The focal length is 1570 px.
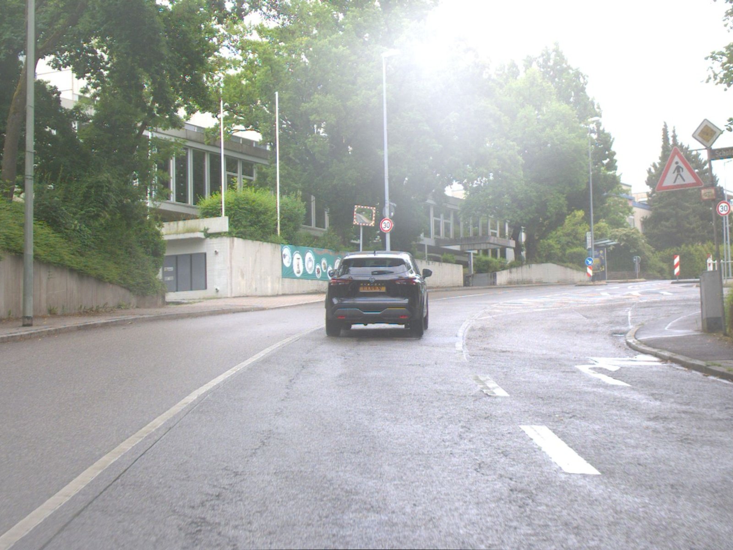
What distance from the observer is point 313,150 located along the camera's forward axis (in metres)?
73.3

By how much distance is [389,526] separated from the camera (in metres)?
9.01

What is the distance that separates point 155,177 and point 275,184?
25962 mm

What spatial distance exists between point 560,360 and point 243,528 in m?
14.7

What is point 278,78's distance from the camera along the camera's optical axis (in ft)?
233

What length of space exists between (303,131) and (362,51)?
191 inches

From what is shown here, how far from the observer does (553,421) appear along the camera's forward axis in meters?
14.3

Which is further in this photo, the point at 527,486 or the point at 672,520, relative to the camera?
the point at 527,486

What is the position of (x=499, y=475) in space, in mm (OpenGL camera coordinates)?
(934, -1396, -11024)

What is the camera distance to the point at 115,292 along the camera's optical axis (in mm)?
41921

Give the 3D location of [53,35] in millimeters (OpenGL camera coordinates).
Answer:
(-7258, 5513, -36339)

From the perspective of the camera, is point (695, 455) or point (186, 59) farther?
point (186, 59)

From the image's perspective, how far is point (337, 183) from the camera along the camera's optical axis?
73.6 metres

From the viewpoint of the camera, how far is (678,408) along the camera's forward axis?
16005mm

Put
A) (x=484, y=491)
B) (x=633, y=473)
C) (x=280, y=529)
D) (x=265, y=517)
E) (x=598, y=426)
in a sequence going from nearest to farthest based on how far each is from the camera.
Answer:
1. (x=280, y=529)
2. (x=265, y=517)
3. (x=484, y=491)
4. (x=633, y=473)
5. (x=598, y=426)

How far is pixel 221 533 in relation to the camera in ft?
28.7

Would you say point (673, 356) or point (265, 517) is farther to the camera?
point (673, 356)

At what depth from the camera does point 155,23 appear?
4013 centimetres

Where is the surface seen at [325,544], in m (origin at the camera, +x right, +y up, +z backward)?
(-0.22, -1.41, -8.27)

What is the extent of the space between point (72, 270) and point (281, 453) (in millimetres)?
26316

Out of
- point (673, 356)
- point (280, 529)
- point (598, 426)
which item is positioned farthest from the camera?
point (673, 356)

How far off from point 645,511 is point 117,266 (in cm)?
3335

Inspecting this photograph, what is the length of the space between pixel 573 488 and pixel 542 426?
11.8 ft
